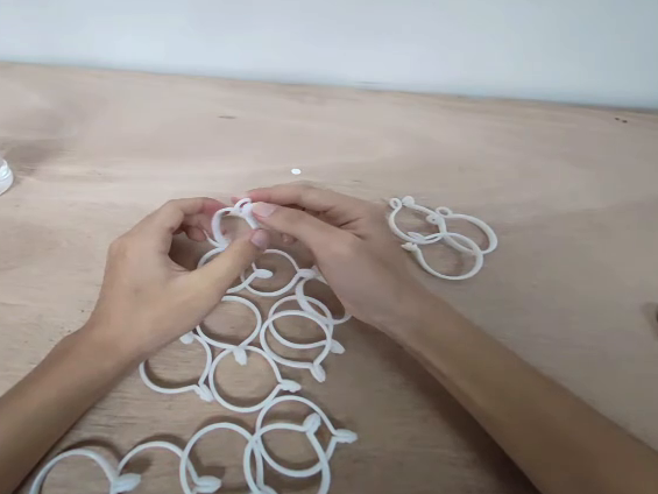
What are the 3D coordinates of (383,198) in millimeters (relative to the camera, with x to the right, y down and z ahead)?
(45, -58, 344)

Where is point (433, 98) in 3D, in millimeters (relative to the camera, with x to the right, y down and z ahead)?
(121, -230, 439)

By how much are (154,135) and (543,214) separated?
0.372m

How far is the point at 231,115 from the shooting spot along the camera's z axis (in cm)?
34.6

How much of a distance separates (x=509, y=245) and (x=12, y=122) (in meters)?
0.487

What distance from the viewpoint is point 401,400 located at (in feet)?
0.876

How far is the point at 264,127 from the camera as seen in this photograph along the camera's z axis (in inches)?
13.79

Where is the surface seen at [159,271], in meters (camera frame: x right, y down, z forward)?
(-0.092, 0.020, 0.188)

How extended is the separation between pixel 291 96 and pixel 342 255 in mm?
295

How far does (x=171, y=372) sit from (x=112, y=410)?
3.9 cm

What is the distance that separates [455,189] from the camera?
1.226 feet

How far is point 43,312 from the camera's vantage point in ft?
0.712

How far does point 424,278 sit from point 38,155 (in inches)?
14.29

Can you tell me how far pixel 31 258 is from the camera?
0.741 ft

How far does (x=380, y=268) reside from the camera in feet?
0.670

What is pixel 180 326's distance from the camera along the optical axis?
7.63 inches

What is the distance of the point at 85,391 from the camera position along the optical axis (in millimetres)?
172
